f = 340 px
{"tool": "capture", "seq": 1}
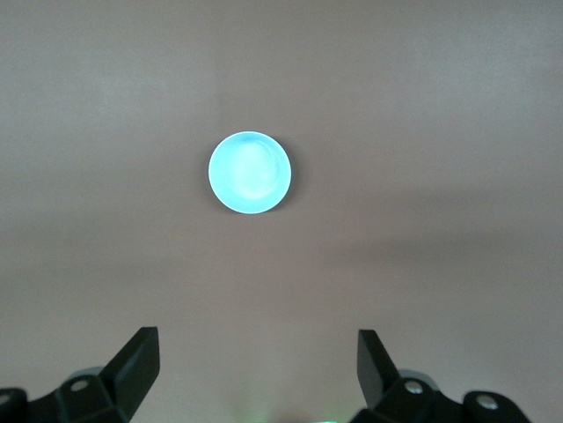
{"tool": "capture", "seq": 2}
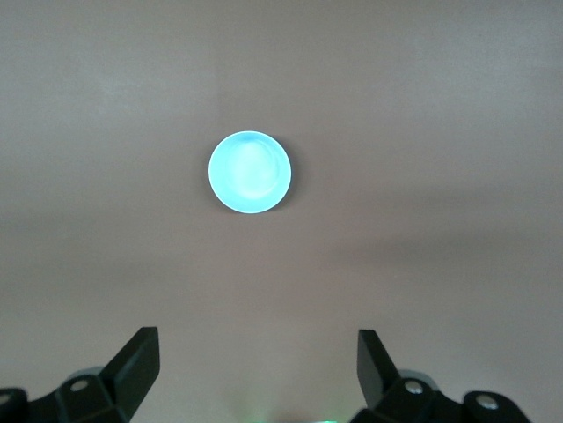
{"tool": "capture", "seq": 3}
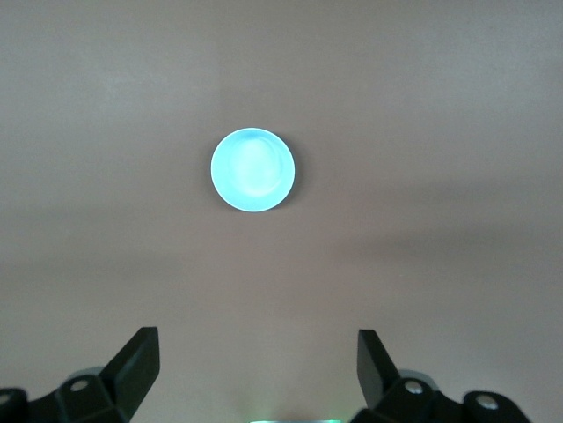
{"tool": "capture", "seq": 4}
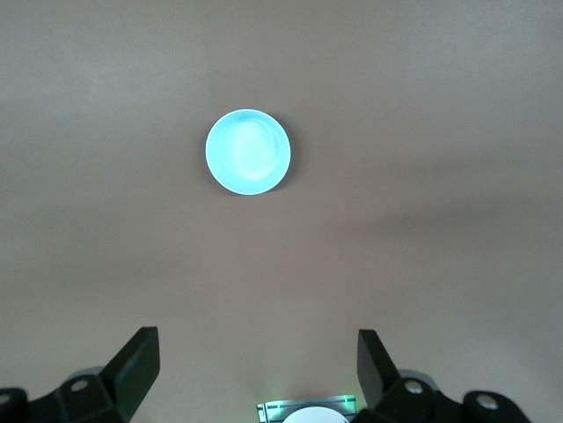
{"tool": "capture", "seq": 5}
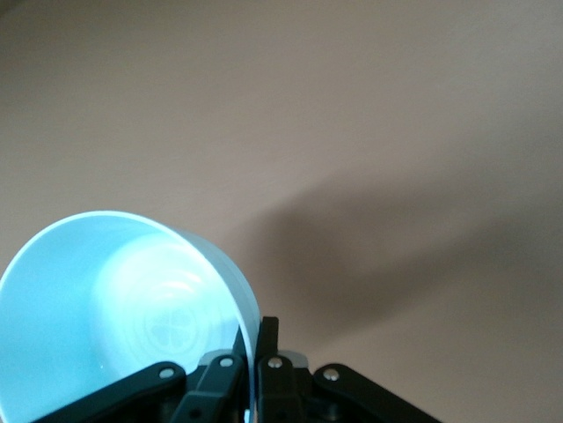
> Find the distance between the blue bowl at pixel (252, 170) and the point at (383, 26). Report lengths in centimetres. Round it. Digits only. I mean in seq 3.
28
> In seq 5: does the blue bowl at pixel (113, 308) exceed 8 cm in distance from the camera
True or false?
true
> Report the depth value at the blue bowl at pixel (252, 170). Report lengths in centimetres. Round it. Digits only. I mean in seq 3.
53
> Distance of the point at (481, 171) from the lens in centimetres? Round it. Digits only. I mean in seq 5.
26
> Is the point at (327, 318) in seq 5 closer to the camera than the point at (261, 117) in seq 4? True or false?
true
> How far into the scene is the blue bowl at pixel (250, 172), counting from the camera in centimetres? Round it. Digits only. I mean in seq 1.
54
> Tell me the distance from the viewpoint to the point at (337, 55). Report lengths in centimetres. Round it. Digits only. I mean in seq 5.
28
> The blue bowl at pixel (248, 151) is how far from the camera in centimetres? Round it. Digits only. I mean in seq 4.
52
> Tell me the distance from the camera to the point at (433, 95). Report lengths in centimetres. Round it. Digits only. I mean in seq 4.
50
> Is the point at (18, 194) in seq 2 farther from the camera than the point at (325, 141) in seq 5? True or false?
true
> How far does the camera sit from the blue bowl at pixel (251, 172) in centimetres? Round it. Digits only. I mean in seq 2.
54
